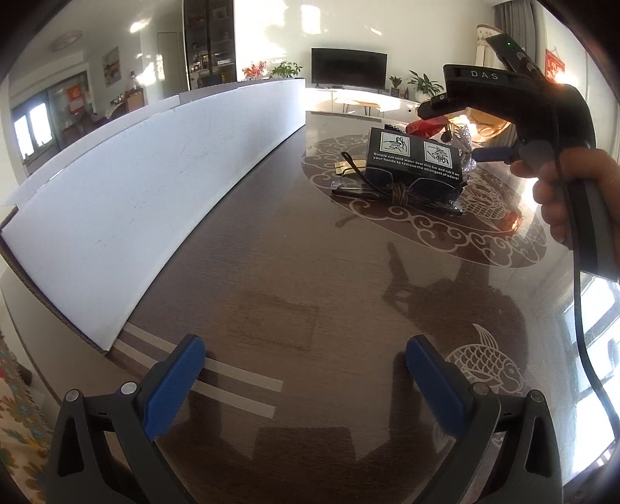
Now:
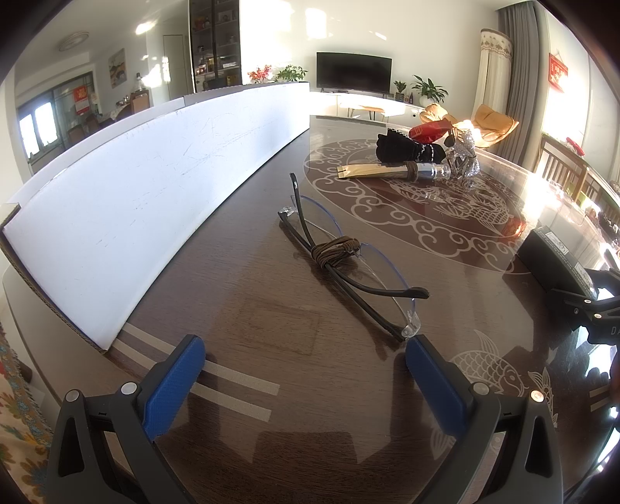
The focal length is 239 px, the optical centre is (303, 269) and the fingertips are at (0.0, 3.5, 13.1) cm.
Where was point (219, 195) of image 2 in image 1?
[216, 193]
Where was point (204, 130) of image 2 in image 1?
[201, 128]
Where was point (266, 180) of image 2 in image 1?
[264, 176]
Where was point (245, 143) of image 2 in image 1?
[242, 140]
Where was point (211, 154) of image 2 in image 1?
[208, 151]
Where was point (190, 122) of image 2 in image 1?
[187, 119]
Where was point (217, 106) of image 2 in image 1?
[213, 103]
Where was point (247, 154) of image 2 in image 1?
[245, 151]
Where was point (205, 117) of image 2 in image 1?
[202, 114]
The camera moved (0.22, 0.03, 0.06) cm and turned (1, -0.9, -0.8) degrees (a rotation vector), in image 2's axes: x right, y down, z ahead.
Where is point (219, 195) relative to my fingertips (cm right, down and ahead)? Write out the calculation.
Match in image 1: (216, 193)
Lens distortion: small
With the camera's turn undone = (216, 193) rotated by (-1, 0.9, 0.8) degrees = (222, 197)
Disparity in x = 222 - 219 = 3 px, too small to triangulate
Depth ≈ 20.5 cm
Right of the camera ≈ -7.8 cm
Down from the camera ≈ -6.8 cm
From the fingertips = (right, down, depth) - fingertips = (-7.8, -6.8, 20.5) - (0.0, 3.5, 13.1) = (-7.8, -10.3, 7.4) cm
If I closed now, would that point be between the fingertips? no
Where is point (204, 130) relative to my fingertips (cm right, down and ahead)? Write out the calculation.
Match in image 1: (201, 128)
Lens distortion: too large to triangulate
Depth ≈ 15.5 cm
Right of the camera ≈ -7.8 cm
Down from the camera ≈ -11.0 cm
From the fingertips = (right, down, depth) - fingertips = (-7.8, -11.0, 15.5) - (0.0, 3.5, 13.1) = (-7.8, -14.5, 2.4) cm
If I closed now, would that point be between the fingertips? no
